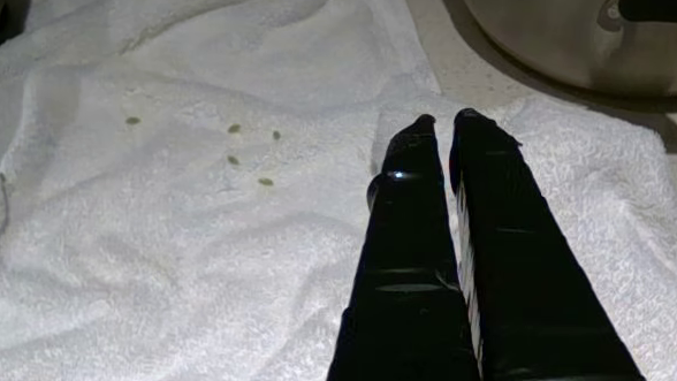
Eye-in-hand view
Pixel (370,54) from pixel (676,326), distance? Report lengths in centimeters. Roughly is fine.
The distance of pixel (370,54) from pixel (676,326) is about 28 centimeters.
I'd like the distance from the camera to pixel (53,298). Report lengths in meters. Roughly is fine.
Pixel (53,298) lies at roughly 0.37 meters from the camera.
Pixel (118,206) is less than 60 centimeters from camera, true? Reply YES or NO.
YES
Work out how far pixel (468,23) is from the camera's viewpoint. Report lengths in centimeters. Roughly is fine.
The range from the camera to pixel (468,23) is 53 centimeters.
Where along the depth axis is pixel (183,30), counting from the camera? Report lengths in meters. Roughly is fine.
From where the picture was taken, pixel (183,30) is about 0.51 meters away.
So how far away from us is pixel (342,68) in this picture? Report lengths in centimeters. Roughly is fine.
From the lens, pixel (342,68) is about 49 centimeters away.
